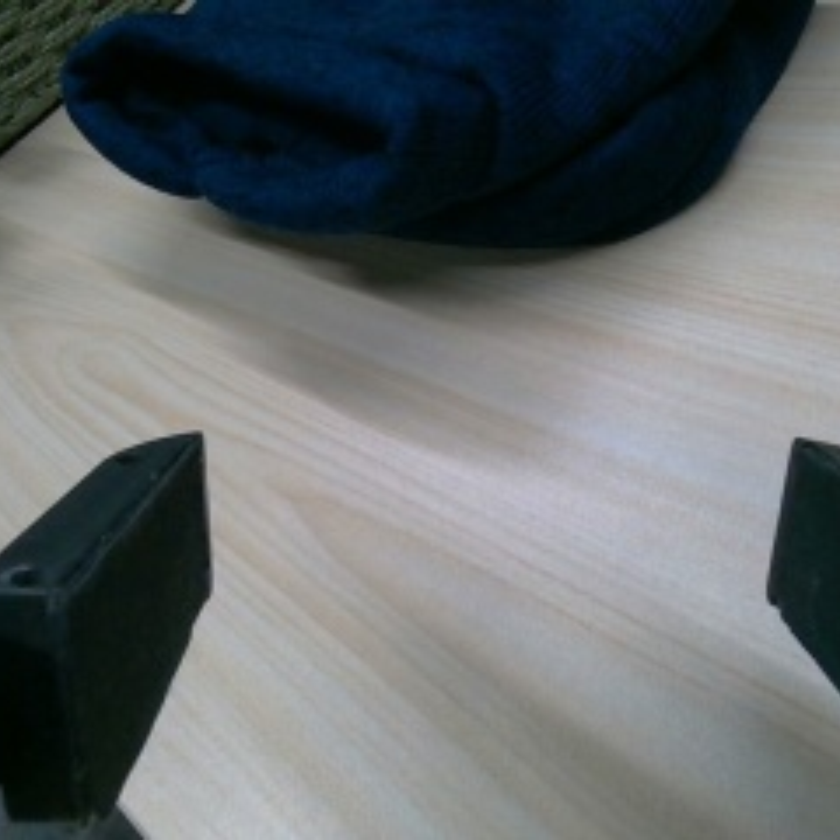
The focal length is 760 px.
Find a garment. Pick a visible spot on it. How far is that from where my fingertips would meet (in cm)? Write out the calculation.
Where the fingertips would meet: at (474, 478), depth ~ 11.2 cm
Garment: at (446, 106), depth ~ 14.7 cm
Ahead = object depth - fingertip depth = 14.7 - 11.2 = 3.5 cm
Right of the fingertips ~ -0.3 cm
Down from the fingertips ~ -6.9 cm
Total distance = sqrt(ahead**2 + right**2 + down**2) = sqrt(3.5**2 + (-0.3)**2 + (-6.9)**2) = 7.7 cm
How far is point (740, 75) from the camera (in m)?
0.182
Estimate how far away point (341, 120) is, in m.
0.165
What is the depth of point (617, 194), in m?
0.168
